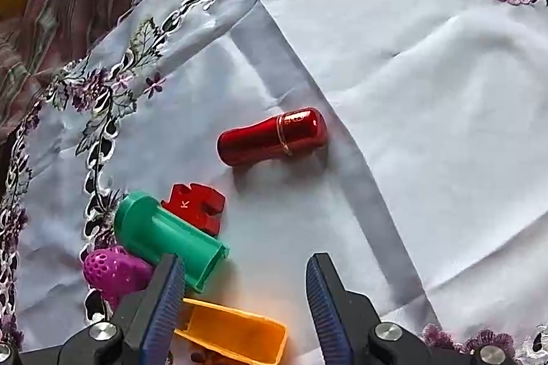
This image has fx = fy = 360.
If the photo were cut along a vertical line running between the red capsule at (269, 137) and the green cylinder at (167, 239), which piece would hold the green cylinder at (167, 239), the right or left one? -> Left.
When passing the green cylinder at (167, 239) over to the red capsule at (269, 137), does the object travel rightward in the photo? -> Yes.
